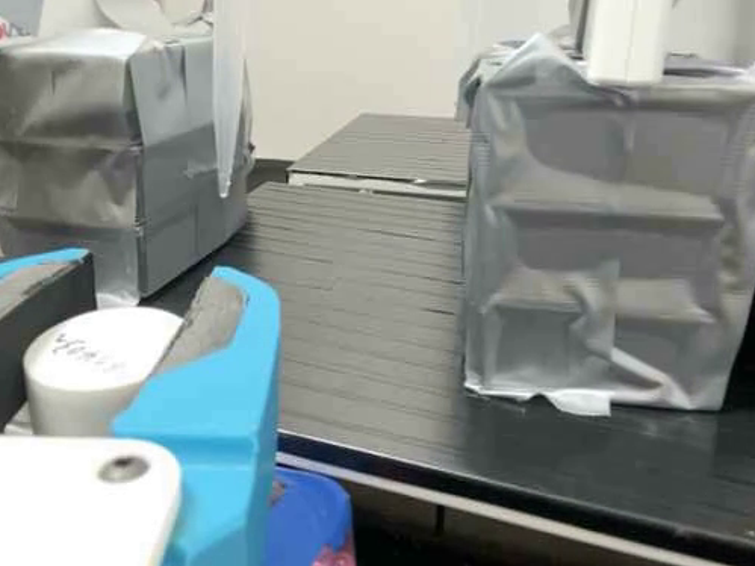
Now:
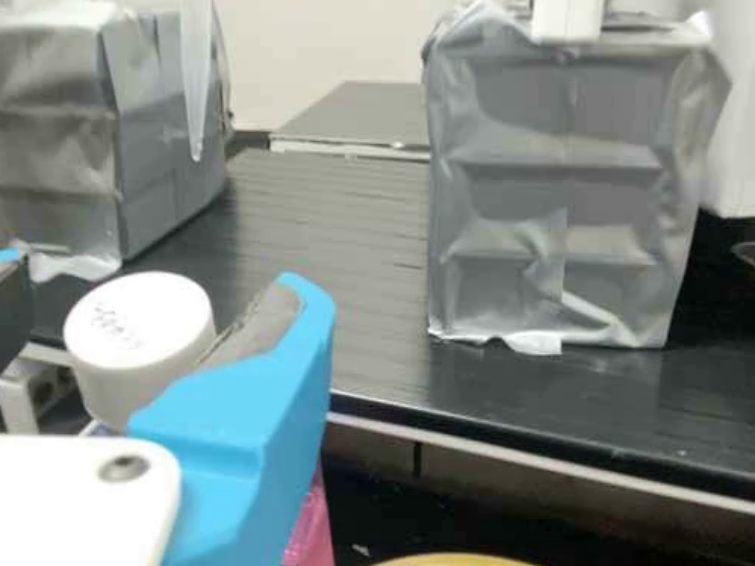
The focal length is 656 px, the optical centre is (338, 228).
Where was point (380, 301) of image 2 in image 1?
[411, 350]
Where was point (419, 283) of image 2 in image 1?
[450, 331]
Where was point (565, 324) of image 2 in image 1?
[613, 382]
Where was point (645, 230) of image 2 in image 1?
[703, 286]
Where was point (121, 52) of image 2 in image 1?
[148, 84]
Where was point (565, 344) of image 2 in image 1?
[613, 404]
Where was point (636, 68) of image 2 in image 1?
[698, 115]
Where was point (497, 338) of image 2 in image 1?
[540, 395]
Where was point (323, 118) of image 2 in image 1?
[342, 151]
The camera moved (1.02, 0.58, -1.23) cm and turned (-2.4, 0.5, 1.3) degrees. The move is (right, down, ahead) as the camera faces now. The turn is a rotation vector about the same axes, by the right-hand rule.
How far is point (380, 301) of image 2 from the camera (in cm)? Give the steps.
Same point in image 1: (411, 350)
Lens distortion: small
With the camera's turn undone = (411, 350) rotated by (2.4, -0.5, -1.3) degrees = (407, 320)
Shift in x = 407 - 380 = 27 px
Pixels from centre = 407 - 338 = 69 px
Depth = (focal length × move right - pixels from centre × move ahead) / shift = (656 × 1.02 - 69 × (-1.23)) / 27 = (669.12 - (-84.87)) / 27 = 753.99 / 27 = 27.9 cm
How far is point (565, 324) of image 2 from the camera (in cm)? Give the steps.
Same point in image 1: (613, 382)
Lens distortion: small
With the camera's turn undone = (613, 382) rotated by (2.4, -0.5, -1.3) degrees = (607, 347)
Shift in x = 607 - 565 = 42 px
Pixels from centre = 607 - 338 = 269 px
Depth = (focal length × move right - pixels from centre × move ahead) / shift = (656 × 1.02 - 269 × (-1.23)) / 42 = (669.12 - (-330.87)) / 42 = 999.99 / 42 = 23.8 cm
